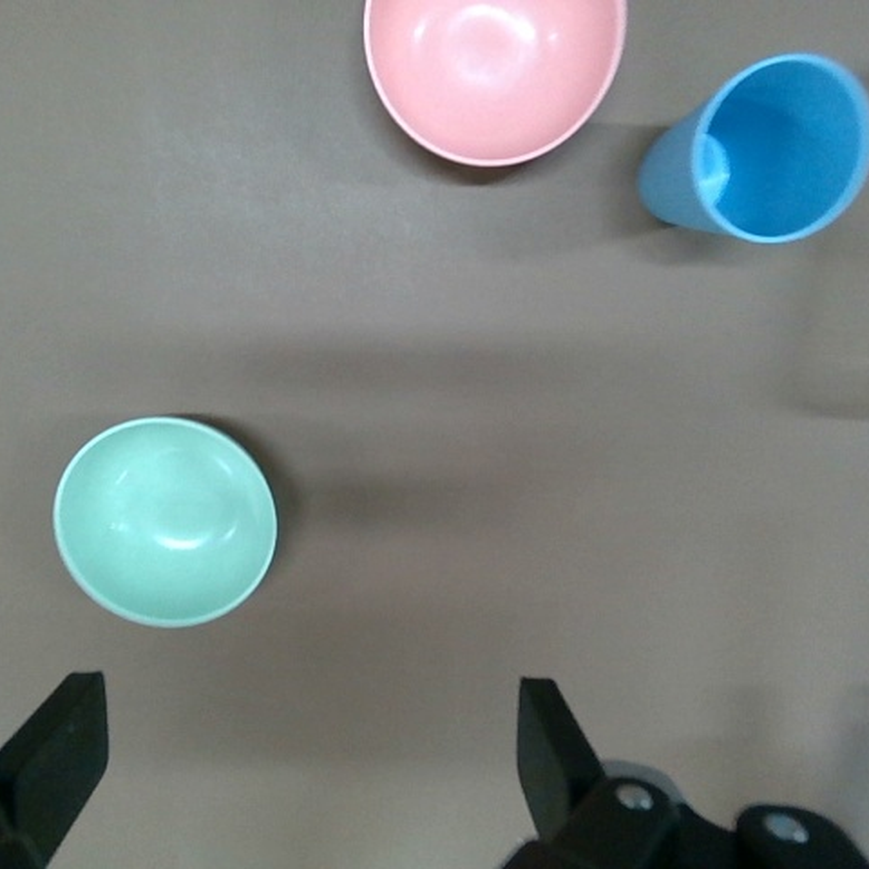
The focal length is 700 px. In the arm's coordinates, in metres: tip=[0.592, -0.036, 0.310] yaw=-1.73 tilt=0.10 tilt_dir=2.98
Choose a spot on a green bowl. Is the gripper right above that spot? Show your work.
Green bowl: at (165, 507)
Going straight down, the gripper lands at: (343, 426)
Offset right in the picture ≈ -0.121 m
Offset up in the picture ≈ -0.054 m
Picture right, in the arm's axes = (cos(yaw), sin(yaw)) = (cos(-1.73), sin(-1.73)) = (-0.159, -0.987)
Picture up, in the arm's axes = (-sin(yaw), cos(yaw)) = (0.987, -0.159)
Move = offset right · picture right + offset up · picture up = -0.121 · (-0.159, -0.987) + (-0.054) · (0.987, -0.159) = (-0.034, 0.128) m
New position = tip + move = (0.592, -0.036) + (-0.034, 0.128) = (0.558, 0.092) m
Distance to move = √((-0.034)² + 0.128²) = 0.132 m
Lined up (within 0.02 m)? 0.132 ≥ 0.02, so no
